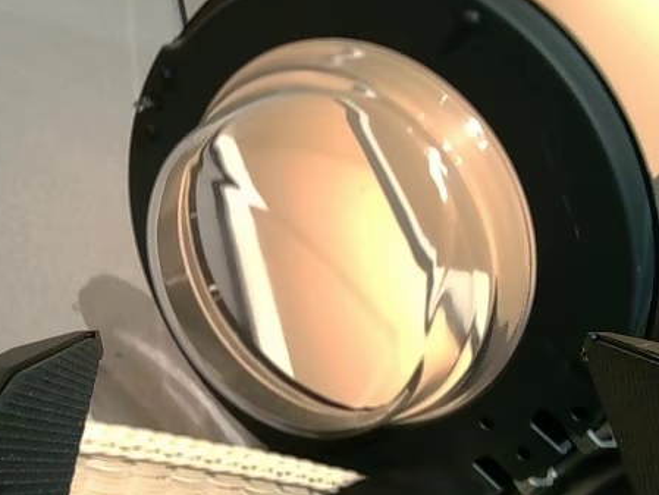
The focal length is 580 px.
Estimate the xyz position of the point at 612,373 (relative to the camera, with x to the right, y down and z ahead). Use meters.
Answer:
(0.049, 0.022, 0.102)

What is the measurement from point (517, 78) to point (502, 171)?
4.9cm

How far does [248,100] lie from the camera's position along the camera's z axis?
0.37 m

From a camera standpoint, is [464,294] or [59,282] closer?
[464,294]

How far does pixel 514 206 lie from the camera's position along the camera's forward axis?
33.5 cm

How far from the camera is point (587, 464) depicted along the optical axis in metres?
0.38

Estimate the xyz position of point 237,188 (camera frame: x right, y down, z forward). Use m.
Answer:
(-0.064, -0.040, 0.395)

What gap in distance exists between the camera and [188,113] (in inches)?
17.30

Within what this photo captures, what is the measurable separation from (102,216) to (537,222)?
70.9 centimetres

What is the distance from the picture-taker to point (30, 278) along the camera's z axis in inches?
28.41

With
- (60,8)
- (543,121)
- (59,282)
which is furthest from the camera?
(60,8)

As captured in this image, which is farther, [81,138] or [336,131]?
[81,138]

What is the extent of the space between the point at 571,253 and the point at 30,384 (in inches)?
12.10

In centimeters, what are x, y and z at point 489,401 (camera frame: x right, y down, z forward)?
(10.5, 10.2, 38.1)

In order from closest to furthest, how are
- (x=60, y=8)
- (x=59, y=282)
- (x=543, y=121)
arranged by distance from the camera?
(x=543, y=121)
(x=59, y=282)
(x=60, y=8)

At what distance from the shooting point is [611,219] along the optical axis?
0.32m

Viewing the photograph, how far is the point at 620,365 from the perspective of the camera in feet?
0.33

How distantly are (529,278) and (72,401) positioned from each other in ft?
0.98

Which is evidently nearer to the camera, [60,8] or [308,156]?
[308,156]

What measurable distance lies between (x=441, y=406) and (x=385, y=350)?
55 mm

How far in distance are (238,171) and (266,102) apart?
0.05 meters

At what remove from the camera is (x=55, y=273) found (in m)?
0.75

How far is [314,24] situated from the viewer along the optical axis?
36.0 cm
